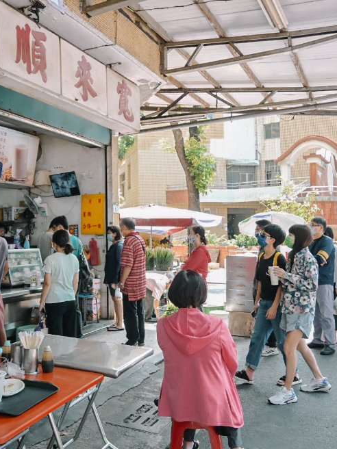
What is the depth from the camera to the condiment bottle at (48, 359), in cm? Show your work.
Opposite edges: (46, 346), (48, 372)
Physical span across the view ≈ 18.3 cm
Apparent span = sqrt((48 - 46)^2 + (372 - 346)^2) = 26 px
Focal length ≈ 440 px
Depth = focal length * physical span / apparent span = 440 * 18.3 / 26 = 309.7 cm
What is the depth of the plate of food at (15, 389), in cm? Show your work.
Opposite edges: (3, 387), (24, 387)
Physical span across the view ≈ 12.5 cm
Apparent span = 24 - 3 = 21 px
Depth = focal length * physical span / apparent span = 440 * 12.5 / 21 = 261.9 cm
